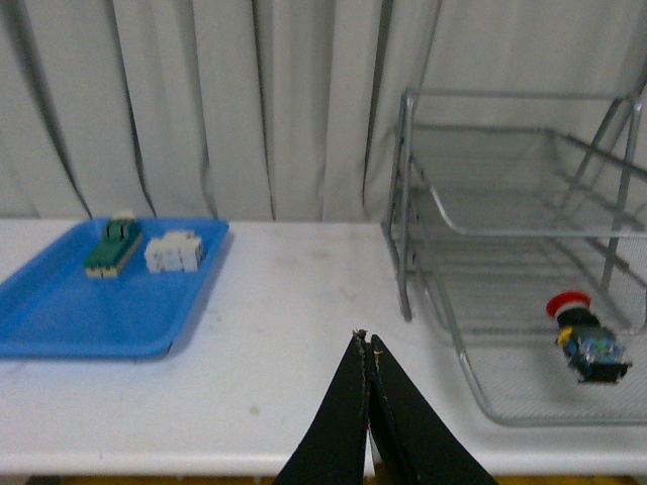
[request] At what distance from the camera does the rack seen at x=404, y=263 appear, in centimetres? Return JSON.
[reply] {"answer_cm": 51.7}
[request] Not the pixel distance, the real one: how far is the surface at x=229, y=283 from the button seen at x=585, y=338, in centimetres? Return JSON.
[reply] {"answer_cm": 42.8}
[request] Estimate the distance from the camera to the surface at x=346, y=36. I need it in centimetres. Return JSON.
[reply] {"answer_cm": 55.4}
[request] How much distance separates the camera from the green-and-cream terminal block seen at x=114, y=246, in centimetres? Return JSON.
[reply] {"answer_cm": 60.6}
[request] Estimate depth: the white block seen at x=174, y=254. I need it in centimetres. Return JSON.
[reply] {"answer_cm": 58.0}
